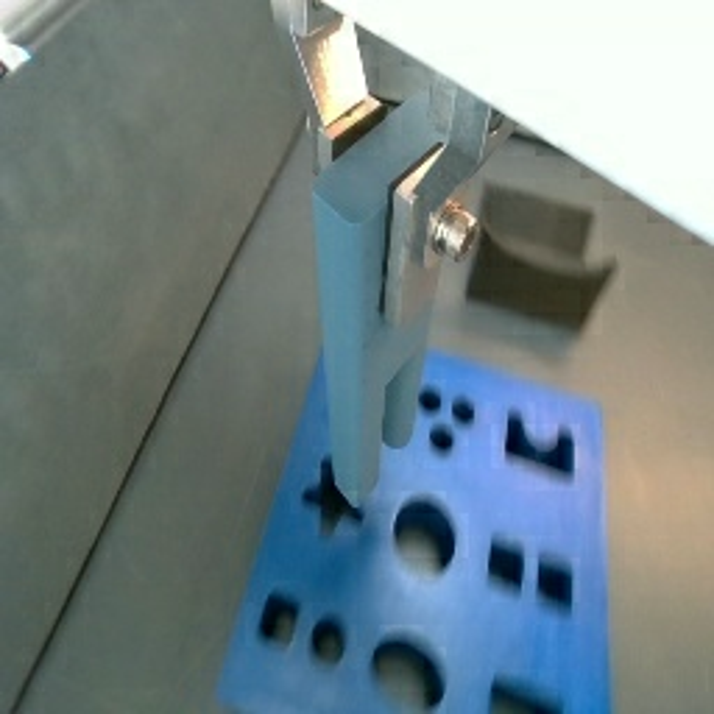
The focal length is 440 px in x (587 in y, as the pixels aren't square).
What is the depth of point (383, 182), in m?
0.119
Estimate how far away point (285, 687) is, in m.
0.260
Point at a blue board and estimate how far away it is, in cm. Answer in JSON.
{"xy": [503, 609], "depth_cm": 28.0}
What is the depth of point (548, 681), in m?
0.262
